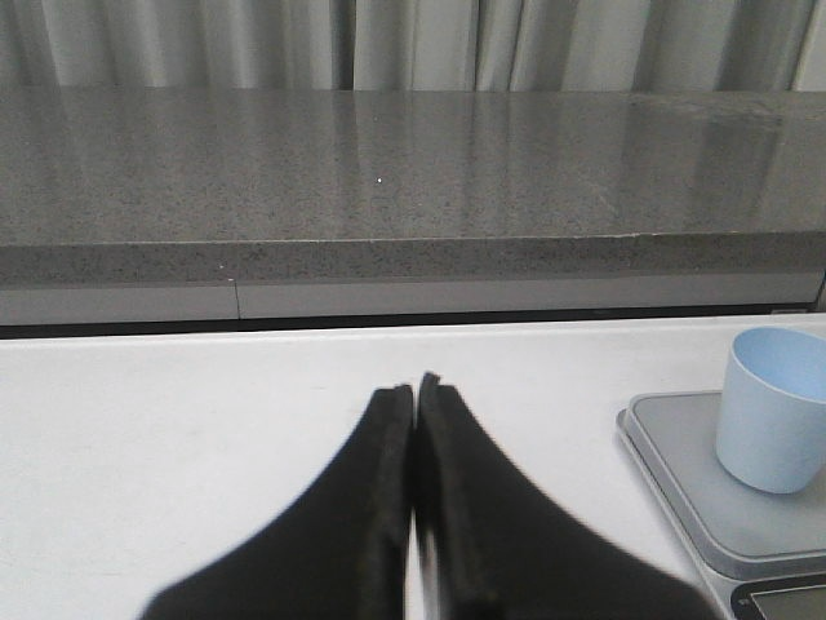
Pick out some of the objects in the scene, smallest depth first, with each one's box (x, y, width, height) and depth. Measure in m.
- gray kitchen scale: [618, 393, 208, 227], 0.360 m
- light blue cup: [716, 327, 110, 166], 0.372 m

